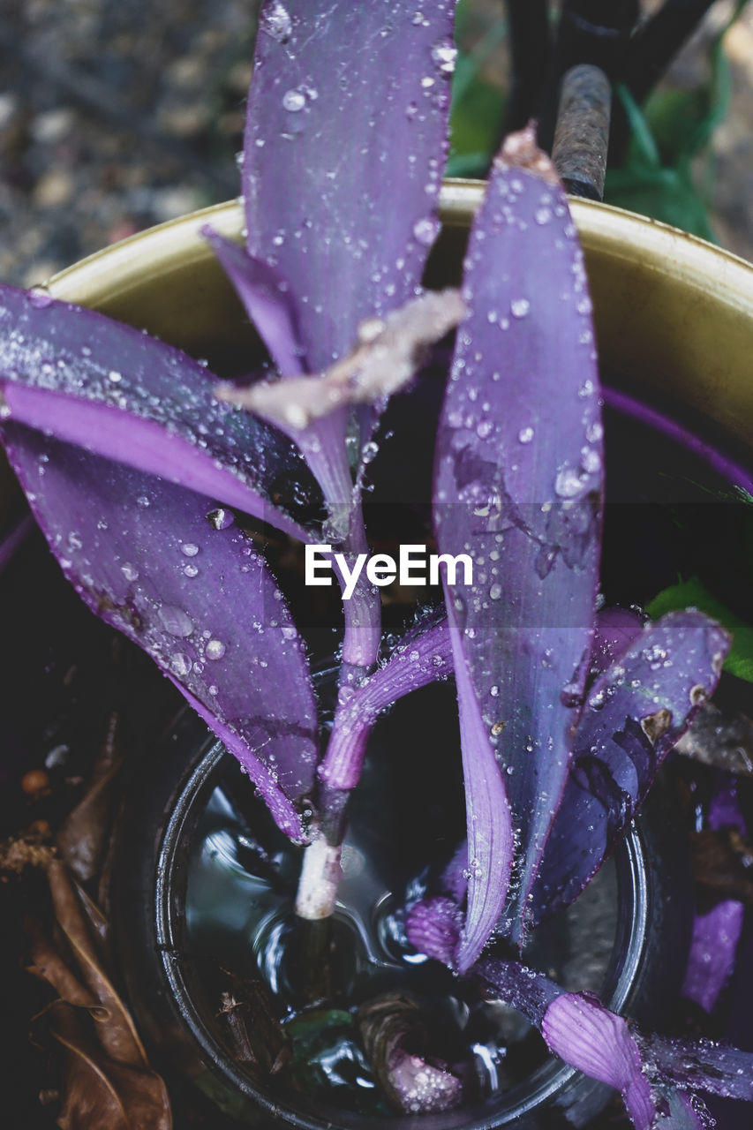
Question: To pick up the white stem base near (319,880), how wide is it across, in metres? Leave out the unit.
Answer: 0.008

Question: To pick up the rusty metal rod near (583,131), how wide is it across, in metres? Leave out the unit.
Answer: 0.011

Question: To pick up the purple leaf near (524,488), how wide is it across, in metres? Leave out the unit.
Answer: 0.024

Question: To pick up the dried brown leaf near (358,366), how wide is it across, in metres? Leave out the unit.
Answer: 0.010

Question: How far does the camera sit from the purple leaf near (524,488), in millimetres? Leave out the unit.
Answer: 199

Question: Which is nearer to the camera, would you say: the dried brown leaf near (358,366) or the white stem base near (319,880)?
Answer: dried brown leaf

